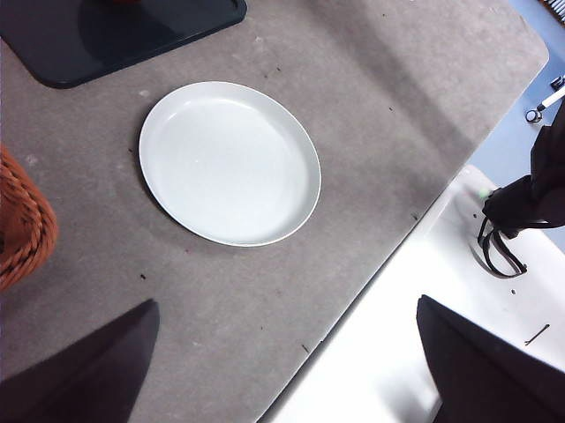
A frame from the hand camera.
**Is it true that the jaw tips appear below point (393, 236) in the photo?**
Yes.

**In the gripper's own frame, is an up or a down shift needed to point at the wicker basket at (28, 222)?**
It's down in the gripper's frame.

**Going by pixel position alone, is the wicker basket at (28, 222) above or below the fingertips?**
In the shot, the wicker basket at (28, 222) is above the fingertips.

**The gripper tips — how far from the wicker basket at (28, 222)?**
I'd put it at 228 millimeters.

